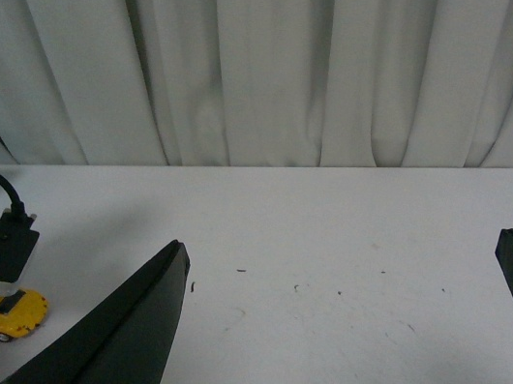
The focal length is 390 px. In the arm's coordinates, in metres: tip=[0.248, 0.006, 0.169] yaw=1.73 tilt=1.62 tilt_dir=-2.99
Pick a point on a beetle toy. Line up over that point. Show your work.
Beetle toy: pixel (13, 311)
Where the gripper would land: below the image
Error right in the image ≈ -0.264 m
Error up in the image ≈ 0.161 m
Image right, in the arm's axes = (cos(yaw), sin(yaw)) = (cos(1.73), sin(1.73)) = (-0.159, 0.987)
Image up, in the arm's axes = (-sin(yaw), cos(yaw)) = (-0.987, -0.159)
Move = error right · image right + error up · image up = -0.264 · (-0.159, 0.987) + 0.161 · (-0.987, -0.159) = (-0.117, -0.286) m
Target = tip + move = (0.248, 0.006) + (-0.117, -0.286) = (0.131, -0.280) m
Length of the move = √((-0.117)² + (-0.286)²) = 0.309 m
Lined up to begin with (within 0.02 m)? 0.309 ≥ 0.02, so no
